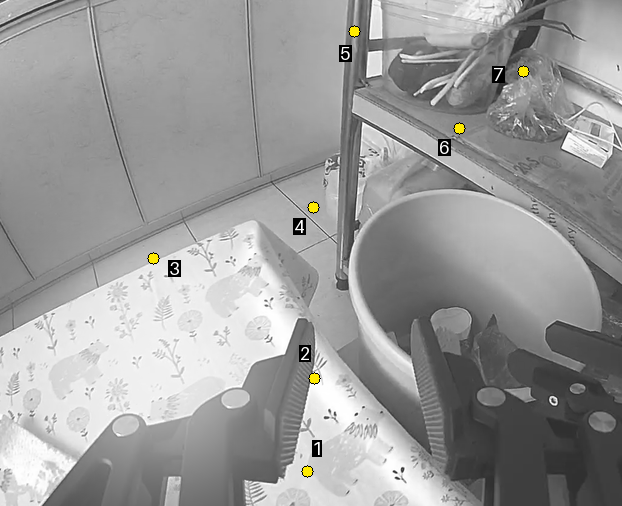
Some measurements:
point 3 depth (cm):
102.1
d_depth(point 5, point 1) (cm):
29.1
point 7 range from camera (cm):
46.5
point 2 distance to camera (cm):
25.8
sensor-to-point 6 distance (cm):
45.7
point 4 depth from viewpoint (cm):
114.9
